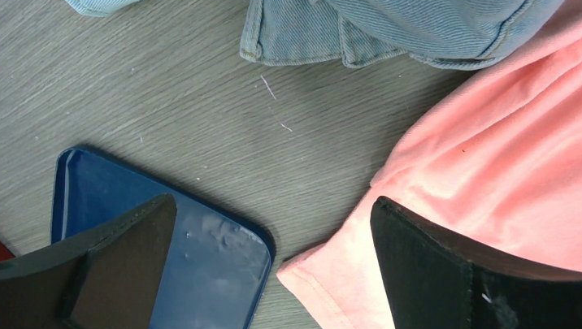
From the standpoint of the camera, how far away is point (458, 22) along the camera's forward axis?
0.412ft

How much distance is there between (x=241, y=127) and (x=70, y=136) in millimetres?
147

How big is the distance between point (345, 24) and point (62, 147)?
243mm

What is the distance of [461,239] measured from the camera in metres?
0.10

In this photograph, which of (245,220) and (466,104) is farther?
(245,220)

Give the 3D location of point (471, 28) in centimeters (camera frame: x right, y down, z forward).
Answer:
(6.4, -4.8, 12.6)

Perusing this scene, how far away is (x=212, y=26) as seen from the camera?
20.9 cm

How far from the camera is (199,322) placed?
29.6cm

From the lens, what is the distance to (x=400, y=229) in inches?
4.59

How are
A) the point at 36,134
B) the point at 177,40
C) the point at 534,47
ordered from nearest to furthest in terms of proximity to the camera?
1. the point at 534,47
2. the point at 177,40
3. the point at 36,134

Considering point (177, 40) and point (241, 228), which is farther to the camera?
point (241, 228)

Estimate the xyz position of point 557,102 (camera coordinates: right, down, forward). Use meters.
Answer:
(0.123, -0.028, 0.165)

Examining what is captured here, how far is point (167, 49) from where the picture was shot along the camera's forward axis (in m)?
0.22

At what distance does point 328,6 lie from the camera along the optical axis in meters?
0.16

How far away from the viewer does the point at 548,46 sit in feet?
0.48

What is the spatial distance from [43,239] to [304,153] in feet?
0.89

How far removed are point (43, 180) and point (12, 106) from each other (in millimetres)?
65

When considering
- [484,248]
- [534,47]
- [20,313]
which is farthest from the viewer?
[534,47]

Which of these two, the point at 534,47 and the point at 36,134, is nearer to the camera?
the point at 534,47

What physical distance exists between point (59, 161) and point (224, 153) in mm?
143

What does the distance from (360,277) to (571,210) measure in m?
0.12

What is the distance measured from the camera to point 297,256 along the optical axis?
9.59 inches

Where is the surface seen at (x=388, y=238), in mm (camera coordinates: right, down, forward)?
(35, 27, 128)
